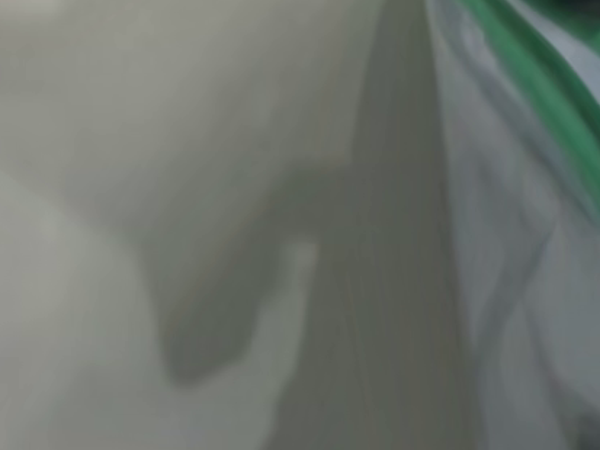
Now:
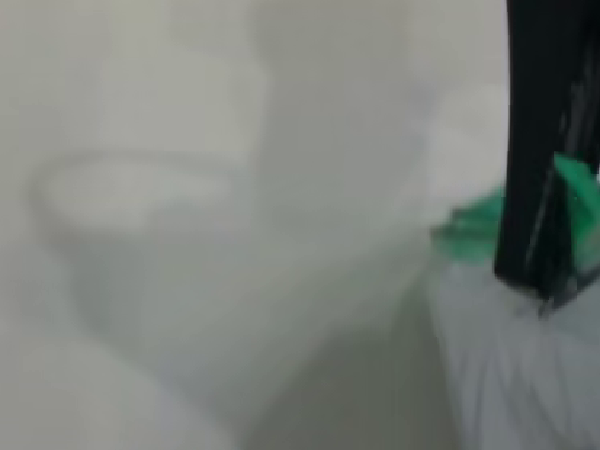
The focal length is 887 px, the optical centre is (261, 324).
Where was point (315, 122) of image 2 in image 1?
out of view
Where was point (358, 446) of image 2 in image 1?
[266, 260]
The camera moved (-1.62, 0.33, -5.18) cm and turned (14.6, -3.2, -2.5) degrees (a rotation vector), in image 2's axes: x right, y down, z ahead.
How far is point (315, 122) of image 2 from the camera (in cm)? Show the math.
In image 1: out of view, so can't triangulate
Estimated depth ≈ 33.7 cm
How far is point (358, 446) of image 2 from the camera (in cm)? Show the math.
In image 1: (266, 260)
Lens distortion: small
Corrected for the turn = (266, 260) rotated by (-14.6, 3.2, 2.5) degrees = (314, 489)
Disparity in x = 314 - 358 = -44 px
Pixels from centre = 314 - 261 = 53 px
Depth = (focal length · move right - pixels from centre · move ahead) / disparity = (887 · (-1.62) - 53 · (-5.18)) / (-44) = (-1436.94 - (-274.54)) / (-44) = -1162.4 / (-44) = 26.4 cm
